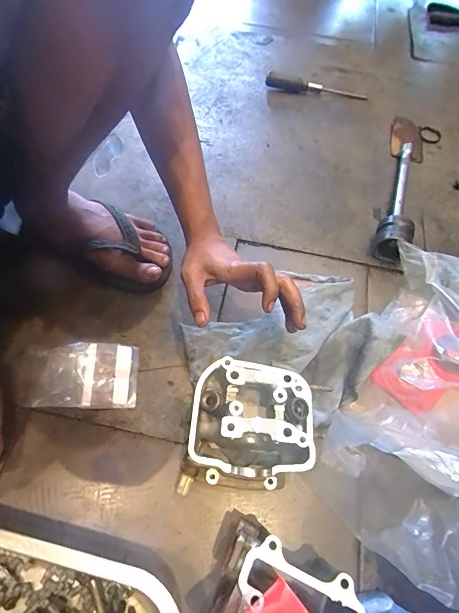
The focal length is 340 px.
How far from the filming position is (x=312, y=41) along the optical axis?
0.898m

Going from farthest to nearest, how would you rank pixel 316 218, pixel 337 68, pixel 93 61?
1. pixel 337 68
2. pixel 316 218
3. pixel 93 61

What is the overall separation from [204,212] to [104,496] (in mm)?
335

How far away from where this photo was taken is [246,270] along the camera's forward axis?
0.346m

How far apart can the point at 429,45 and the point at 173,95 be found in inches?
29.88

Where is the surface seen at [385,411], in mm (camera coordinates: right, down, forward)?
(167, 112, 363)

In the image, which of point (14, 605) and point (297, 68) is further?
point (297, 68)

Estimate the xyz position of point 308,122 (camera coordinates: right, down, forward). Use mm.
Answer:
(157, -366, 676)

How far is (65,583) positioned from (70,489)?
8.1 centimetres

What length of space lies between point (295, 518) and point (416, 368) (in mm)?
210

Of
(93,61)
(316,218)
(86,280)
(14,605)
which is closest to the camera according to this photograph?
(93,61)

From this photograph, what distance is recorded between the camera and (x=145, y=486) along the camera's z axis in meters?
0.377

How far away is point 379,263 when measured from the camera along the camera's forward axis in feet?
1.694

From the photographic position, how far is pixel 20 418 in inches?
15.55

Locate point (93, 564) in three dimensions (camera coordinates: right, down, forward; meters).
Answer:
(-0.114, 0.216, 0.285)

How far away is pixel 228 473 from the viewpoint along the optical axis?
0.358m

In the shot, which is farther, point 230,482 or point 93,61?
point 230,482

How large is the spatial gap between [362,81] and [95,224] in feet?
2.147

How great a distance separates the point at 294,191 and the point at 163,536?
54.6 centimetres

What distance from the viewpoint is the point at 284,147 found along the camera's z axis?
0.647 m

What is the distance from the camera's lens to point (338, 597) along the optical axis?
26.9cm

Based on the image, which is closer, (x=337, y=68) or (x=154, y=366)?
(x=154, y=366)

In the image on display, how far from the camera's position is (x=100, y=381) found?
401 millimetres
